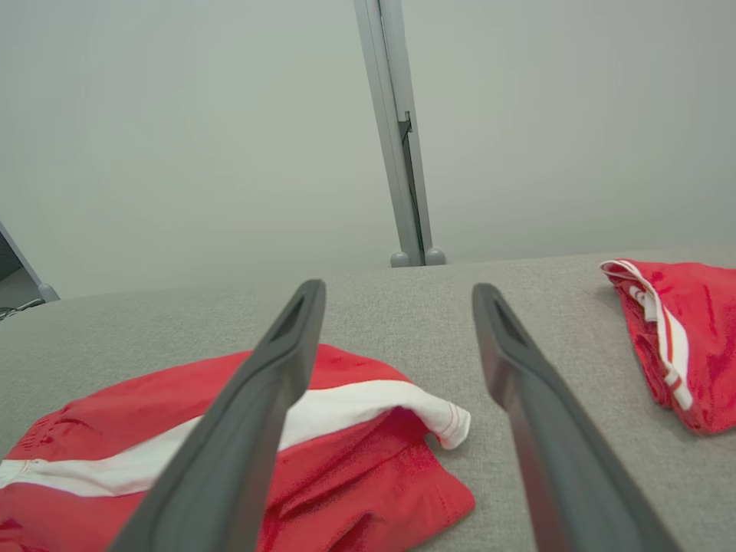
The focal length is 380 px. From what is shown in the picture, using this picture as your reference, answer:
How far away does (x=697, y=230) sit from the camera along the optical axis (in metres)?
0.597

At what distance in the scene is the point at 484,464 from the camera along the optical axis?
0.211 meters

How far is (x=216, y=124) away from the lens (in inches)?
27.94

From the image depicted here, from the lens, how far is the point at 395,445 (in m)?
0.207

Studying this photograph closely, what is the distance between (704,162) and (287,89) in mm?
704

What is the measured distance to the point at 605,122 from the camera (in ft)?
1.827

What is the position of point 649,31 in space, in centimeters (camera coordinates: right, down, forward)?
(40.6, -35.4, 48.7)

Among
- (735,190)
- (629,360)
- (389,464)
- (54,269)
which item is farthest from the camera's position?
(54,269)

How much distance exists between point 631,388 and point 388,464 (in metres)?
0.168

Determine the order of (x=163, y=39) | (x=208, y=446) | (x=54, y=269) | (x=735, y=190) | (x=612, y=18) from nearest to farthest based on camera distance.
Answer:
(x=208, y=446)
(x=612, y=18)
(x=735, y=190)
(x=163, y=39)
(x=54, y=269)

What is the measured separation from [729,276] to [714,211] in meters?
0.452

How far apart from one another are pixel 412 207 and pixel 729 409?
575mm

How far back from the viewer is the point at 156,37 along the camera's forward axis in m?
0.659

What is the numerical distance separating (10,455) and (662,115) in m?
0.830

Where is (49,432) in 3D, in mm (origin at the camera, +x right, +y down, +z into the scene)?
(-209, 103, 258)

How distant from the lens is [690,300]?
24.5 centimetres

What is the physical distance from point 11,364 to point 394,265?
56.7cm

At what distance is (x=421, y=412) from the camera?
0.641ft

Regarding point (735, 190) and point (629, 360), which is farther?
point (735, 190)

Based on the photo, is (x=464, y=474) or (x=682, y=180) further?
(x=682, y=180)

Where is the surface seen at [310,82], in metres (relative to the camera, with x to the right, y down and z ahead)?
(-0.097, -0.327, 0.635)

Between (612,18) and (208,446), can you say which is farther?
(612,18)

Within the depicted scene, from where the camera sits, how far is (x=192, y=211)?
0.815 m
